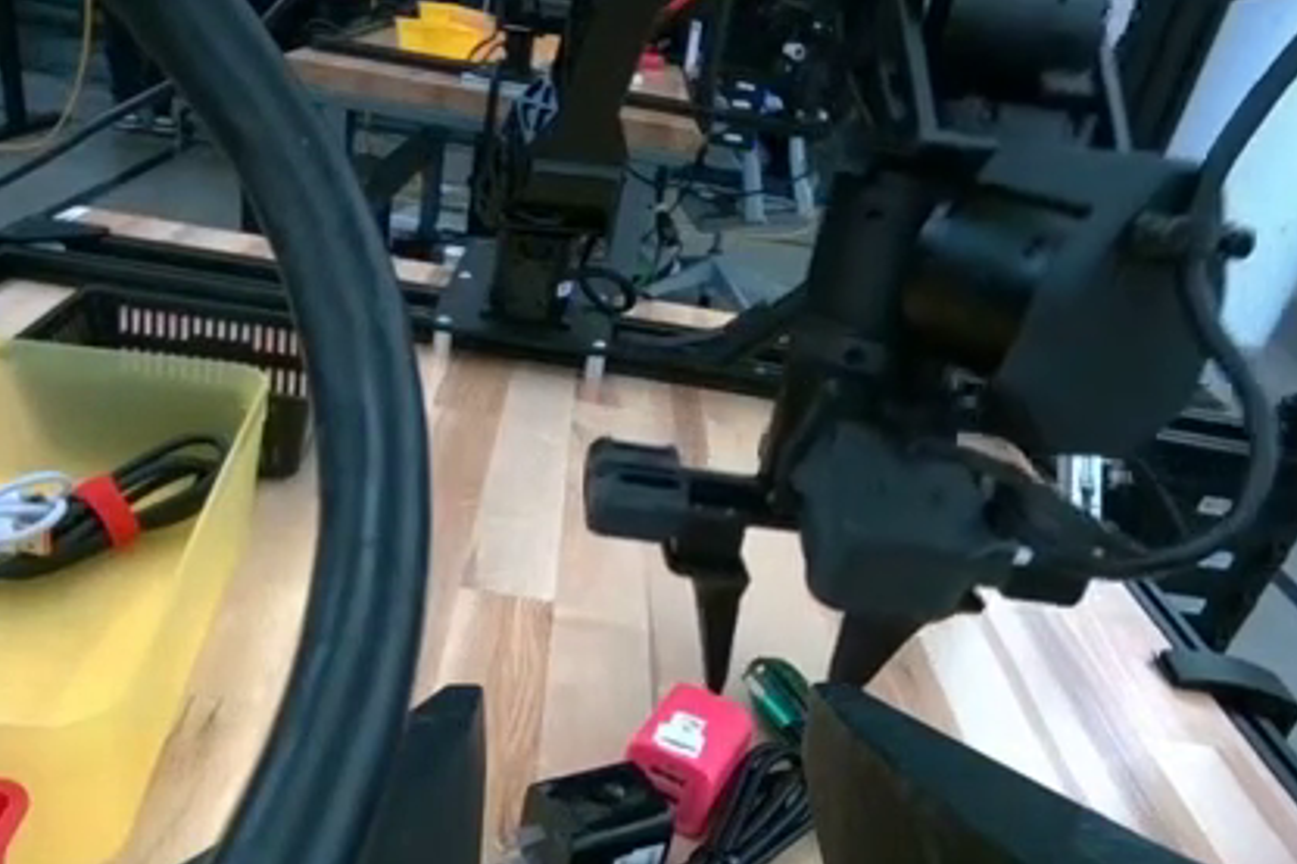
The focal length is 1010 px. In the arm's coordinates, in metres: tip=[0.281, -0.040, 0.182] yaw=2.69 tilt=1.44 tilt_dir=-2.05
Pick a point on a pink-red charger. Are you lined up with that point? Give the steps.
Pink-red charger: at (690, 750)
Going straight down, the gripper lands: below the picture
Error right in the picture ≈ 0.058 m
Error up in the picture ≈ 0.187 m
Picture right, in the arm's axes = (cos(yaw), sin(yaw)) = (cos(2.69), sin(2.69)) = (-0.900, 0.436)
Picture up, in the arm's axes = (-sin(yaw), cos(yaw)) = (-0.436, -0.900)
Move = error right × picture right + error up × picture up = 0.058 × (-0.900, 0.436) + 0.187 × (-0.436, -0.900) = (-0.134, -0.143) m
Goal = tip + move = (0.281, -0.040) + (-0.134, -0.143) = (0.147, -0.183) m
Distance to move = √((-0.134)² + (-0.143)²) = 0.196 m
Lined up (within 0.02 m)? 0.196 ≥ 0.02, so no
